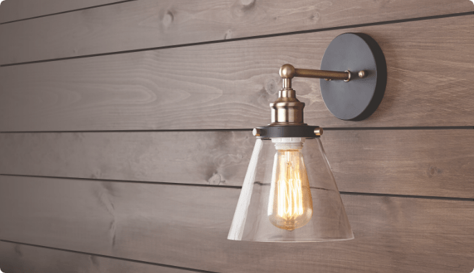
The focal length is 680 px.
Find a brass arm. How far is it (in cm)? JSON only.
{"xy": [312, 73], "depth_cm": 94.3}
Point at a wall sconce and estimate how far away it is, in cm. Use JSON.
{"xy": [298, 170], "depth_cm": 84.9}
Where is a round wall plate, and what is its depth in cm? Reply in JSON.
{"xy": [357, 87], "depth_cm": 102.3}
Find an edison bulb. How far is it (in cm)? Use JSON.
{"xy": [290, 186], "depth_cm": 84.2}
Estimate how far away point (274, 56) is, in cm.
116.0
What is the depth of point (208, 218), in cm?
124.2
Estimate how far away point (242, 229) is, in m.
0.843
